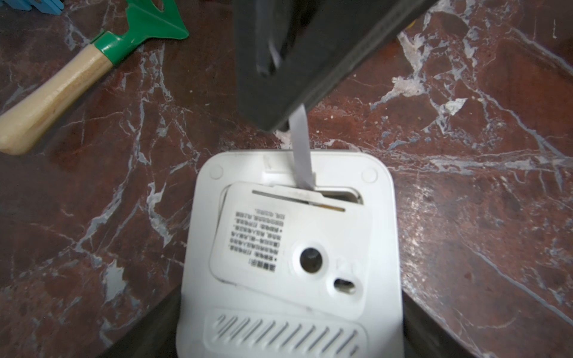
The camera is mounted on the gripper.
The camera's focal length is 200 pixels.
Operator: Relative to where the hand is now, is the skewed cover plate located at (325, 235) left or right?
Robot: Right.
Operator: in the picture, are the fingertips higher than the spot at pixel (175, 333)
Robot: Yes.
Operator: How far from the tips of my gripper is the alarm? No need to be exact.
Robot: 3 centimetres.
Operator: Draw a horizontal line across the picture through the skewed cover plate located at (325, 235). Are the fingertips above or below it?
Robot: Below.
